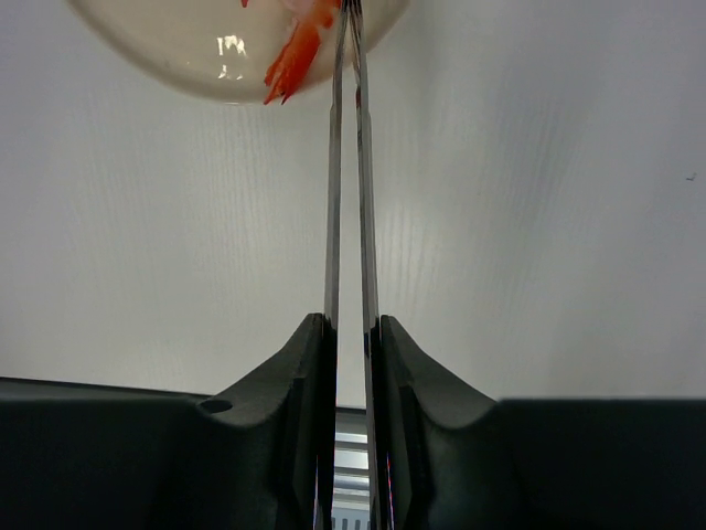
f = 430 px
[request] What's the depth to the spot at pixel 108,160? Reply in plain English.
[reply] Measured from the camera, the spot at pixel 108,160 is 26.1 cm away.
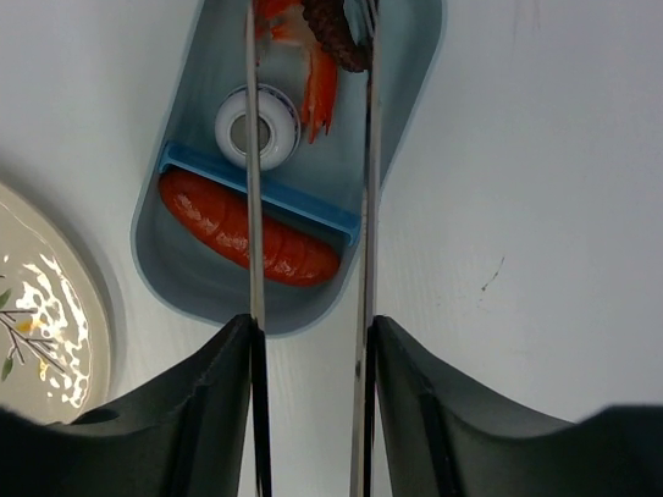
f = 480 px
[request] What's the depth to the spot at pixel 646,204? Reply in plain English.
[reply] Measured from the camera, the spot at pixel 646,204 is 28.6 cm away.
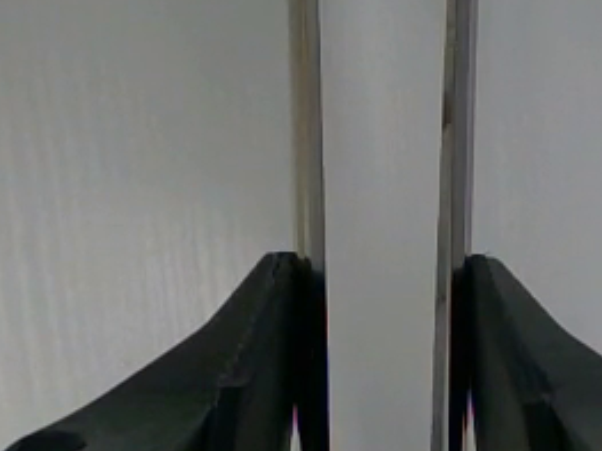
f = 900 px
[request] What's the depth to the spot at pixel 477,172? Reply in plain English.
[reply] Measured from the camera, the spot at pixel 477,172 is 30.0 cm away.
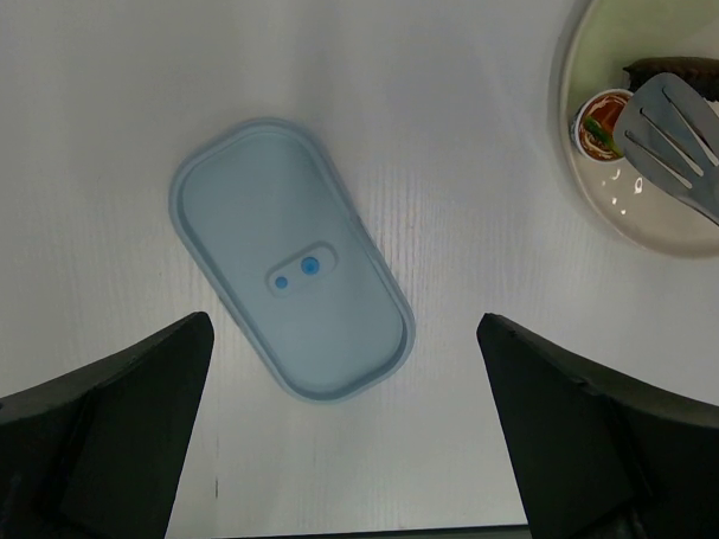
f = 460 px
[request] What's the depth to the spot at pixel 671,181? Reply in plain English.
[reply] Measured from the camera, the spot at pixel 671,181 is 23.9 cm away.
